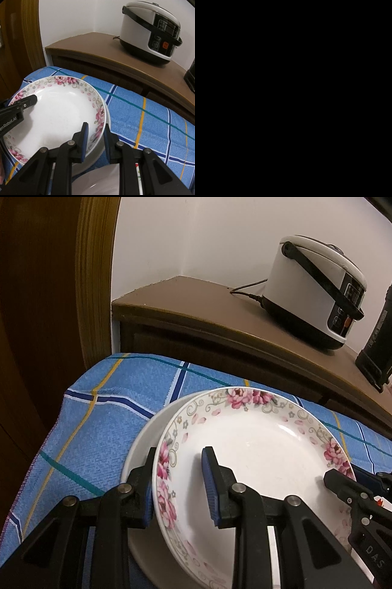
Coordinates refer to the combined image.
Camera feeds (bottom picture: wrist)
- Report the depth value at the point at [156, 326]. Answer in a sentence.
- The depth is 24.6 cm.
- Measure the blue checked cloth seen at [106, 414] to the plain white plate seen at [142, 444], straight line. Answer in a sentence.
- It's about 4.7 cm.
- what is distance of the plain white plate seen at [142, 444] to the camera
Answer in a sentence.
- That's 12.5 cm.
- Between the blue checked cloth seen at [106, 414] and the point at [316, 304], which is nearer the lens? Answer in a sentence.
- The blue checked cloth seen at [106, 414] is closest.
